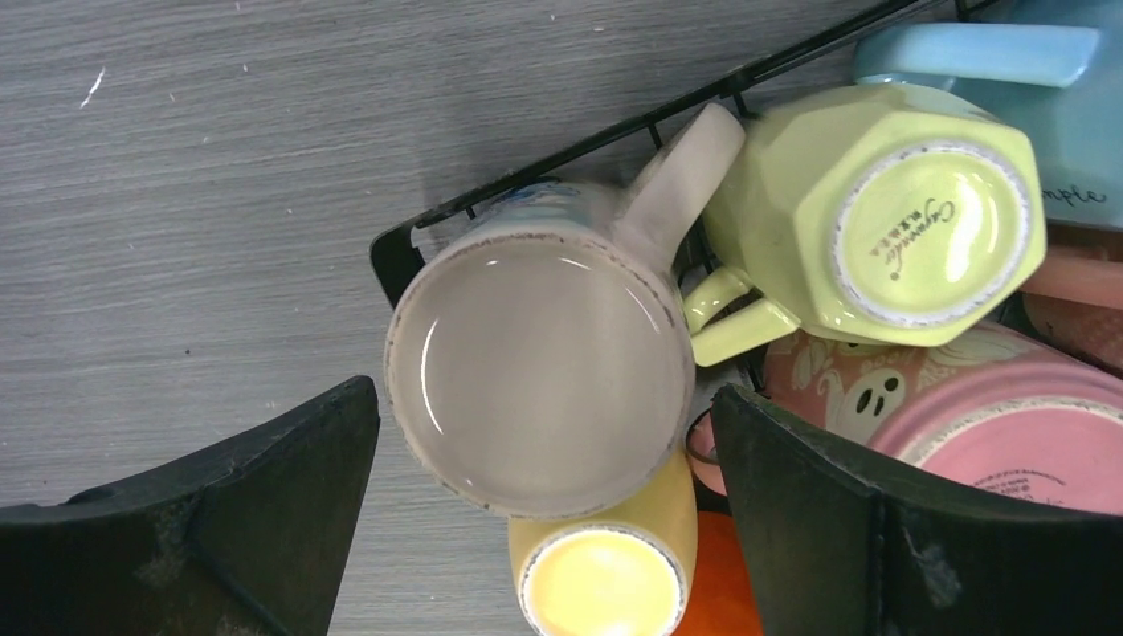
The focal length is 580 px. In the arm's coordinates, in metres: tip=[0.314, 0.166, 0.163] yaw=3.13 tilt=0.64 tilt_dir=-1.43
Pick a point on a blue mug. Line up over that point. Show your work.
Blue mug: at (1030, 62)
Where the gripper would land: (542, 394)
Error right in the image ~ 0.131 m
Error up in the image ~ 0.087 m
Image right, in the arm's axes = (cos(yaw), sin(yaw)) = (cos(3.13), sin(3.13)) = (-1.000, 0.012)
Image up, in the arm's axes = (-sin(yaw), cos(yaw)) = (-0.012, -1.000)
Move = error right * image right + error up * image up = 0.131 * (-1.000, 0.012) + 0.087 * (-0.012, -1.000) = (-0.132, -0.085) m
New position = tip + move = (0.314, 0.166) + (-0.132, -0.085) = (0.182, 0.081) m
Distance to move = sqrt((-0.132)**2 + (-0.085)**2) = 0.157 m
Lined up already (within 0.02 m)? 0.157 >= 0.02, so no
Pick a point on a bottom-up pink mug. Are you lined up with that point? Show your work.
Bottom-up pink mug: at (984, 407)
Where the gripper would land: (542, 394)
Error right in the image ~ 0.115 m
Error up in the image ~ -0.003 m
Image right, in the arm's axes = (cos(yaw), sin(yaw)) = (cos(3.13), sin(3.13)) = (-1.000, 0.012)
Image up, in the arm's axes = (-sin(yaw), cos(yaw)) = (-0.012, -1.000)
Move = error right * image right + error up * image up = 0.115 * (-1.000, 0.012) + (-0.003) * (-0.012, -1.000) = (-0.115, 0.004) m
New position = tip + move = (0.314, 0.166) + (-0.115, 0.004) = (0.199, 0.170) m
Distance to move = sqrt((-0.115)**2 + 0.004**2) = 0.115 m
Lined up (within 0.02 m)? 0.115 >= 0.02, so no
